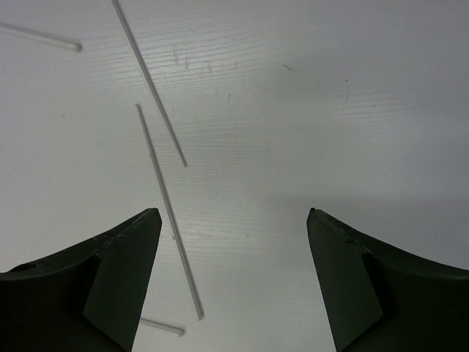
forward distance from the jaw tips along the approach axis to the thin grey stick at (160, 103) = 14 cm
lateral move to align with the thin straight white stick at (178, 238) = 6 cm to the left
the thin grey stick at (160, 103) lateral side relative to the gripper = Left
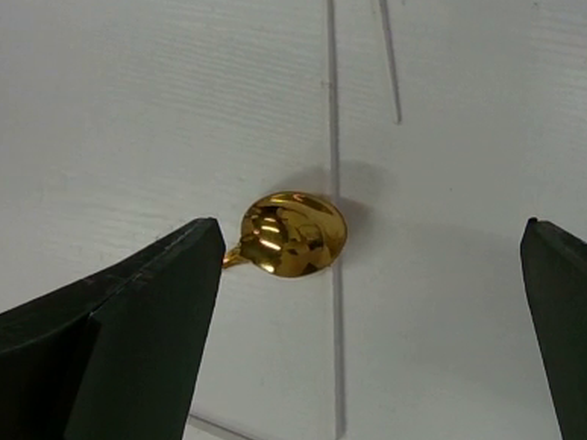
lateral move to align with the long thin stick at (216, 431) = 8 cm to the left
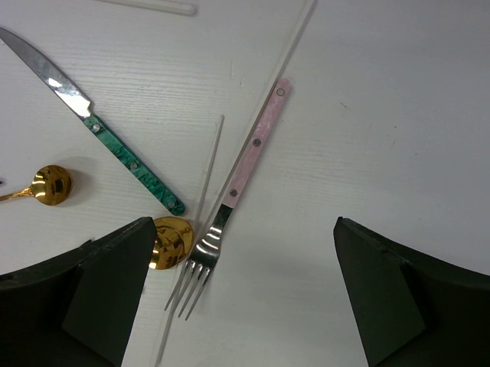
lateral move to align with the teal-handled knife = 18 cm to the left
